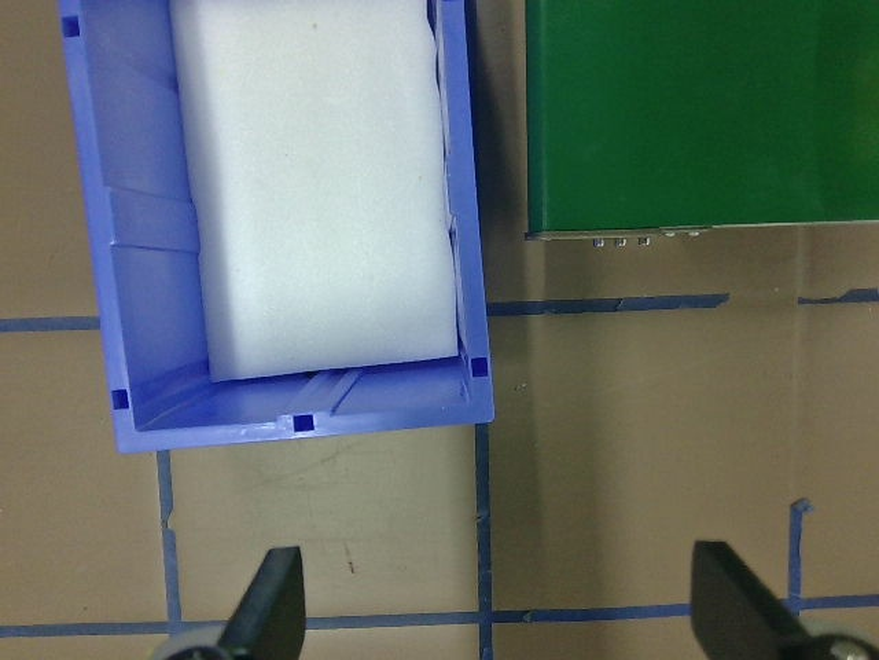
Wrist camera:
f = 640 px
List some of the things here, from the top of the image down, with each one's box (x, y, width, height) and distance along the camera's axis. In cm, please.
blue plastic bin: [59, 0, 434, 452], 35.3 cm
white foam sheet: [170, 0, 287, 381], 42.2 cm
green box: [527, 0, 352, 238], 38.5 cm

